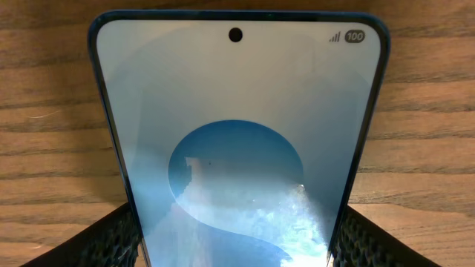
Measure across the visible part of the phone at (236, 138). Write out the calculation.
Actual size: about 7.7 cm
Edges: (112, 138), (364, 138)
Size in the image = 364 - 112 = 252 px
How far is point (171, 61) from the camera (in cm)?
6.3
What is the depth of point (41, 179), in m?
0.089
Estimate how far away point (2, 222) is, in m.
0.099
